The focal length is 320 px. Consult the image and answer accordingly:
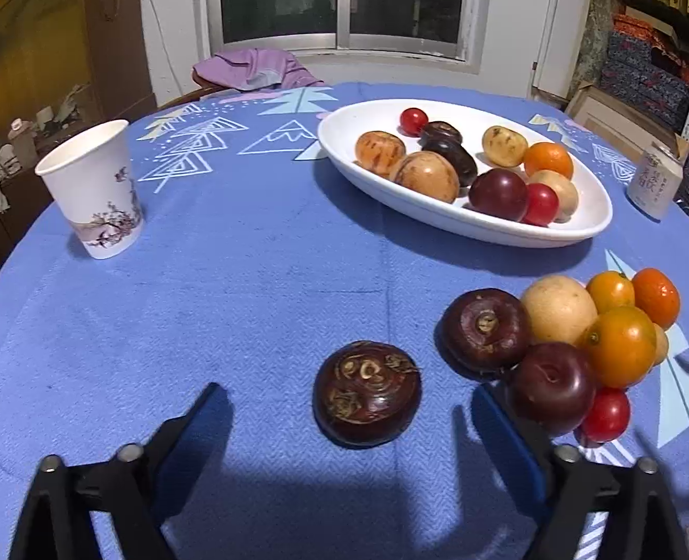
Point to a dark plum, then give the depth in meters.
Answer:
(552, 387), 0.094 meters

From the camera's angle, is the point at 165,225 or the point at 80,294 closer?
the point at 80,294

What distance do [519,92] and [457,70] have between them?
338 millimetres

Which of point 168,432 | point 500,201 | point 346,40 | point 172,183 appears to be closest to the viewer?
point 168,432

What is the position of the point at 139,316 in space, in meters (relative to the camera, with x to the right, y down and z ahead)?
(-0.113, 0.018, 0.151)

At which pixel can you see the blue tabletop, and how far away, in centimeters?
(259, 290), 16.6 centimeters

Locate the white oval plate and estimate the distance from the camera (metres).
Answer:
(458, 217), 0.156 metres

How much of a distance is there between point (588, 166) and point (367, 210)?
0.36 m

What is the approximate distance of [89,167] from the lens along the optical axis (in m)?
0.14

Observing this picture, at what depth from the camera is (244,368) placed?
0.13m

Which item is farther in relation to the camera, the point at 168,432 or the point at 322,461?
the point at 322,461

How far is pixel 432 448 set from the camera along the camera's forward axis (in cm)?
11.0

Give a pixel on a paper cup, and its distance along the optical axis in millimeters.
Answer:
[92,191], 151 millimeters

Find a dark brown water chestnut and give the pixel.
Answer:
(366, 392)

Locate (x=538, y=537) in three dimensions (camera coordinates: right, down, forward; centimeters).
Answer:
(3.9, 5.1, 4.0)

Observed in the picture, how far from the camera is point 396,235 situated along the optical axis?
19.8cm

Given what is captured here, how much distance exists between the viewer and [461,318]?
132 millimetres

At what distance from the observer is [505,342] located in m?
0.12

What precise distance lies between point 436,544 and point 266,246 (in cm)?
17.7

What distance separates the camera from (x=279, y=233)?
199mm

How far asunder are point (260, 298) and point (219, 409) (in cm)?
7.1

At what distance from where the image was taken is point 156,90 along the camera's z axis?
1009 millimetres
